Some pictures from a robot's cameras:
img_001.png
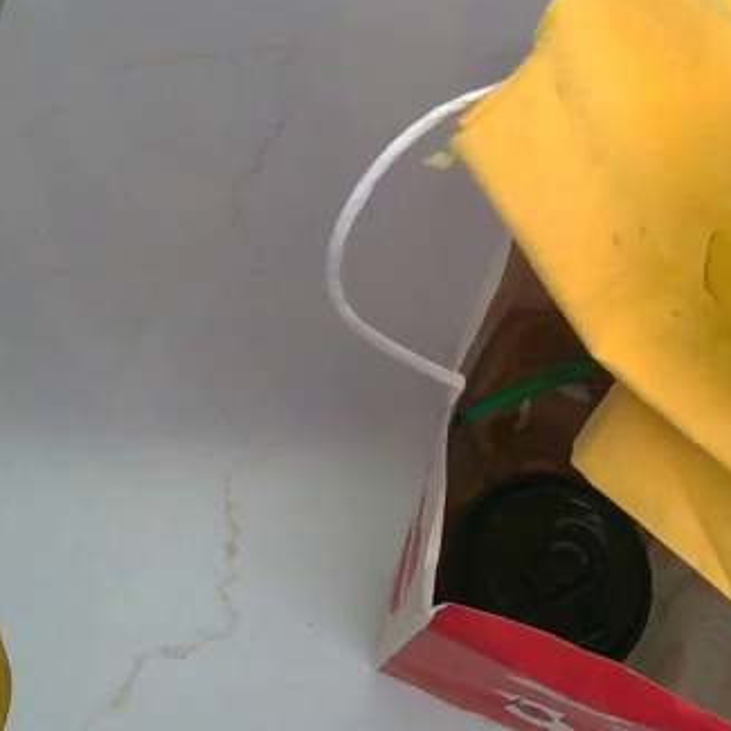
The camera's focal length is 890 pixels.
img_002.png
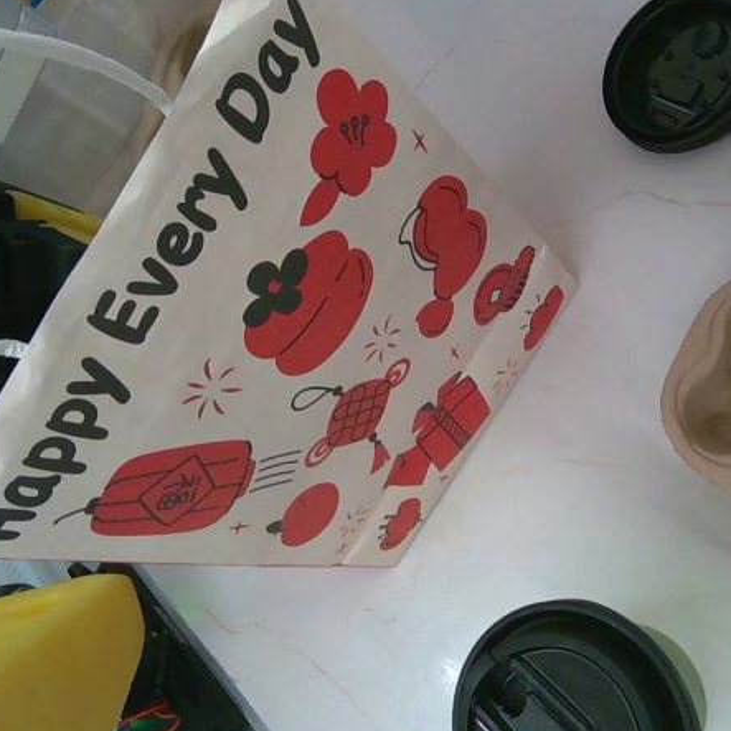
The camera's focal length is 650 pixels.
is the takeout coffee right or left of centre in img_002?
Right.
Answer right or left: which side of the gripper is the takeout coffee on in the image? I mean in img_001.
Right.
